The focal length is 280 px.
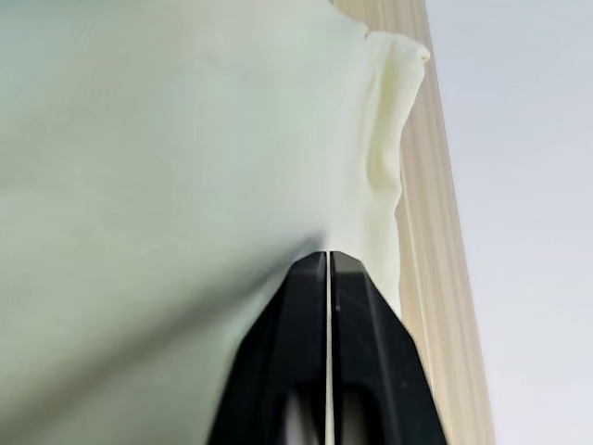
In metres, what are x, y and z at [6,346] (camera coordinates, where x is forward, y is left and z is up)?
(0.073, 0.079, -0.029)

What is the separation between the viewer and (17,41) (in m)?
0.082

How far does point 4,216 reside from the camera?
7.8 centimetres

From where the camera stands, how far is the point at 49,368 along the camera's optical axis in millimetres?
78

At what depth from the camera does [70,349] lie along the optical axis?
0.081 m

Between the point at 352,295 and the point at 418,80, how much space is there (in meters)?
0.165

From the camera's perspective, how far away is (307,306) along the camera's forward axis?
65 mm

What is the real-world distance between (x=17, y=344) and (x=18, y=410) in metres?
0.019

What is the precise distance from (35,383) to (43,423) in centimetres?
1.3

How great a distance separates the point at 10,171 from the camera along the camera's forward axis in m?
0.080

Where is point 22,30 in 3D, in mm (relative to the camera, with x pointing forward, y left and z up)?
(82, 85, 64)

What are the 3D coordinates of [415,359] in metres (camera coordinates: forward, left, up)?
(0.057, -0.023, -0.024)

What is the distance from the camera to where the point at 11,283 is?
0.248 feet

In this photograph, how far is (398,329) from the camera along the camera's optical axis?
6.0 centimetres

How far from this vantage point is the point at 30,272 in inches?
3.07
